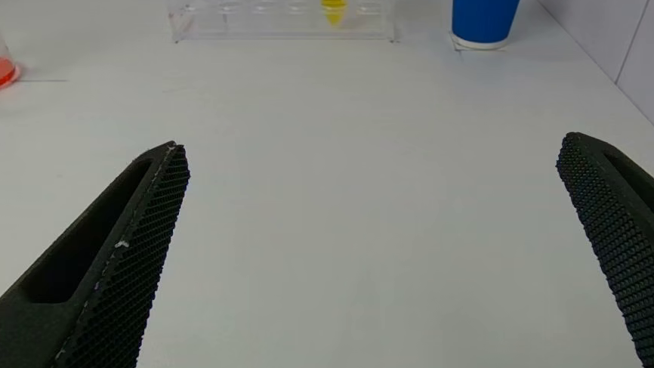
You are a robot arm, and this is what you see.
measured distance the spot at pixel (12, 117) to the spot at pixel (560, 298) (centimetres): 43.1
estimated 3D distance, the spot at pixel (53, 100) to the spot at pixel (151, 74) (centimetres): 8.6
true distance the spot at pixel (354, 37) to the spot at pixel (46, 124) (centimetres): 30.3
